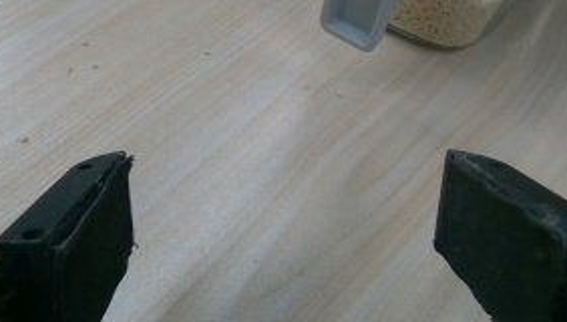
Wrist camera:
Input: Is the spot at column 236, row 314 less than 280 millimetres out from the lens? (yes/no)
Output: yes
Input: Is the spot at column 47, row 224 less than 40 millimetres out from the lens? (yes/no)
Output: no
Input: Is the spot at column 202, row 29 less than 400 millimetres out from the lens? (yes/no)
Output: yes
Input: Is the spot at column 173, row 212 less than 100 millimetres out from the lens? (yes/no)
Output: no
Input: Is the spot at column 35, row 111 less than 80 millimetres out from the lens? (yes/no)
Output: no
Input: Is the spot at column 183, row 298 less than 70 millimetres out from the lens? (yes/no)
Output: no
